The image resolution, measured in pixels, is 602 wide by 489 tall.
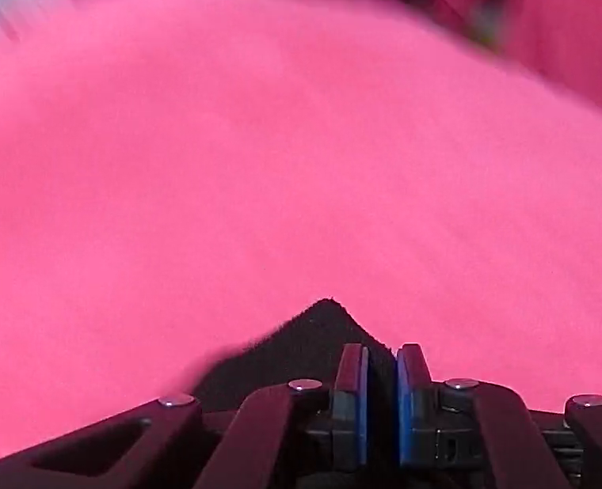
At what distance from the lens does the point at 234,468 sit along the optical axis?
7.1 centimetres

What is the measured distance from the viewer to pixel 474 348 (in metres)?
0.24

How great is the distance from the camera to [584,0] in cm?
71.2

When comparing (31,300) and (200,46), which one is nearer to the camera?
(31,300)

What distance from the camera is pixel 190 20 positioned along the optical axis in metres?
0.47

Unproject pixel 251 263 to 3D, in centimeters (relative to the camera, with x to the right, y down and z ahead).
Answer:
(-2.7, 1.1, 32.8)

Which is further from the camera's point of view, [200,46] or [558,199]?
[200,46]

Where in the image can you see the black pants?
(304, 342)

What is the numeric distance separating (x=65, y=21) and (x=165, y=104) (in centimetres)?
18.7

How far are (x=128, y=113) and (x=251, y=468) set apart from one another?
39.5 cm

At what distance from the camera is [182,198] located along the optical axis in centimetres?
38.3

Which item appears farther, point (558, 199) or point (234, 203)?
point (234, 203)

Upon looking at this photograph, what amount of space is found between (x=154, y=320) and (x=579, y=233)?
8.91 inches

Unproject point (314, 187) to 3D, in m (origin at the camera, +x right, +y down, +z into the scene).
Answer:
(0.008, -0.034, 0.358)

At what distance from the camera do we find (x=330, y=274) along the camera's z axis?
30.5 centimetres

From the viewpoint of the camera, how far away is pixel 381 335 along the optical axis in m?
0.27

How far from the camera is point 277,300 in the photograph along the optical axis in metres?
0.30
